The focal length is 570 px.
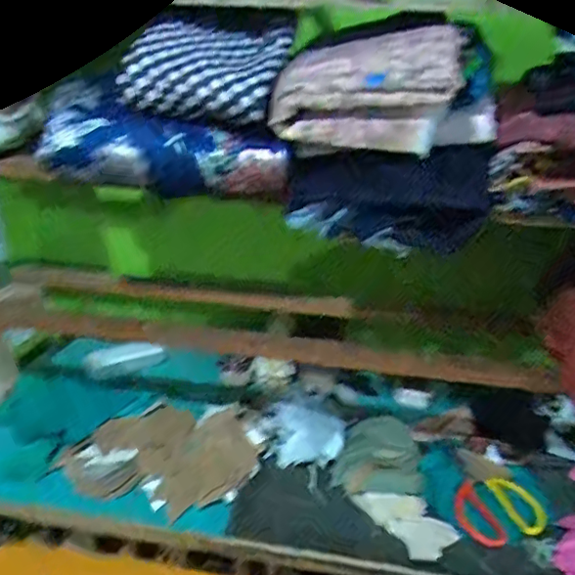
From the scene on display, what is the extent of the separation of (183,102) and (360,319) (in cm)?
52.3

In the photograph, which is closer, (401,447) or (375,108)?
(375,108)

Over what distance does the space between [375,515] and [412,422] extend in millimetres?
284

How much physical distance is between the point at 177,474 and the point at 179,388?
235 mm

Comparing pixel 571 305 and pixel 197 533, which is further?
pixel 197 533

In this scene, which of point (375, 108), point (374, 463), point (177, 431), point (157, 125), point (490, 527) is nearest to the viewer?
point (375, 108)

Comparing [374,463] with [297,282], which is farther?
[297,282]

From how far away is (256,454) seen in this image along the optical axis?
938 mm

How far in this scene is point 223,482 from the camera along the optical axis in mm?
883

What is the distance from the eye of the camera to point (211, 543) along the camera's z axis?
0.829 metres

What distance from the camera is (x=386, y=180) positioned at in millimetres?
663

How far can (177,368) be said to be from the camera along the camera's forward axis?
1.106 metres

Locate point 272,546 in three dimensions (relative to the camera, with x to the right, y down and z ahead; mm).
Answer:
(-22, 372, 822)

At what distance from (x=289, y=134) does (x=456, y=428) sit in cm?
70.6

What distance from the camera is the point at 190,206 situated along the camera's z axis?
3.460ft

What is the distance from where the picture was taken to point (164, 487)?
87.3 cm

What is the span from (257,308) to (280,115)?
0.584 m

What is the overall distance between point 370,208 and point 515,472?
0.481 metres

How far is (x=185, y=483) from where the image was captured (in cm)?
87.7

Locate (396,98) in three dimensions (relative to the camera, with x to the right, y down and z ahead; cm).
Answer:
(10.8, -18.8, 56.7)

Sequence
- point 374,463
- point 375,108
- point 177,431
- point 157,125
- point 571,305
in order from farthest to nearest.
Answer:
point 177,431 > point 374,463 > point 571,305 > point 157,125 > point 375,108

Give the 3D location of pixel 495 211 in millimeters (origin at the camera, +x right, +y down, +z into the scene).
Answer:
(242, -88, 666)

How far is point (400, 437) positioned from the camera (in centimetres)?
93.0
